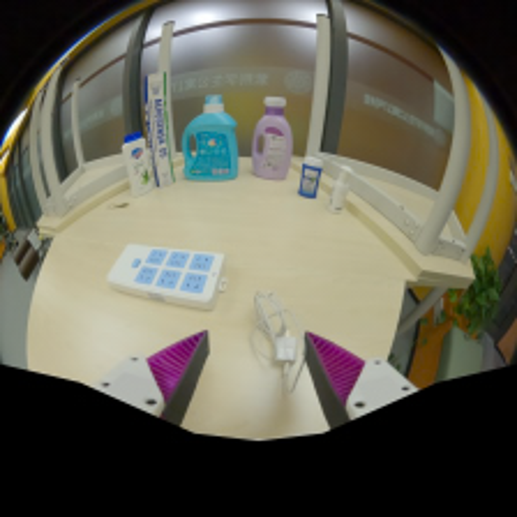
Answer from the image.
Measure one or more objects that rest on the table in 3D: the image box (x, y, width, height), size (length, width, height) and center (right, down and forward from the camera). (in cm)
1. white power strip: [106, 245, 120, 64], [20.2, 9.3, 3.1], [-15.3, 2.9, 30.3] cm

